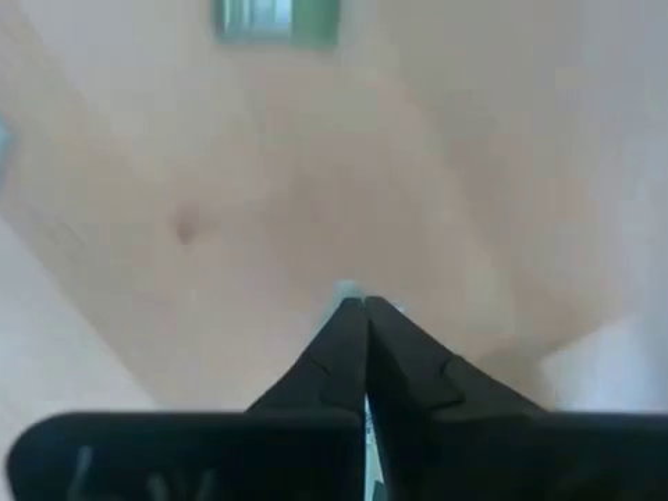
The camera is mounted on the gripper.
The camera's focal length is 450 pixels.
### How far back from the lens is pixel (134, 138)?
~14.7 centimetres

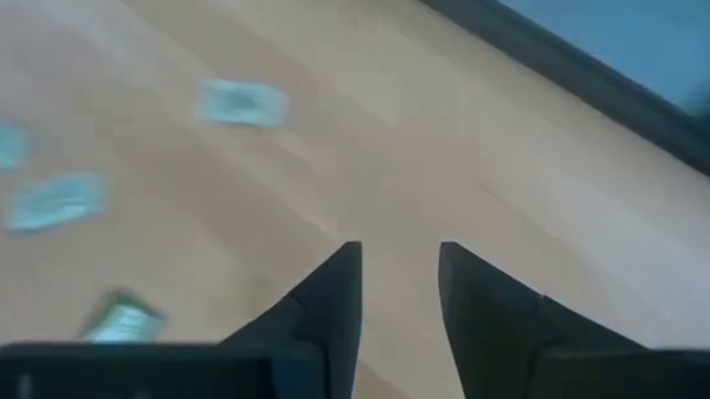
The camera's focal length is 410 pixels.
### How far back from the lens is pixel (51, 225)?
~29.6 centimetres

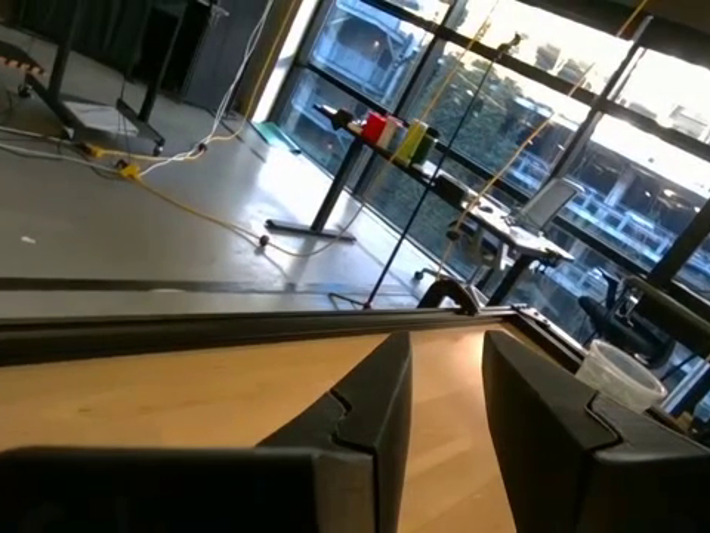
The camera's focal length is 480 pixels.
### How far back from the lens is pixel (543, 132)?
~330.2 centimetres

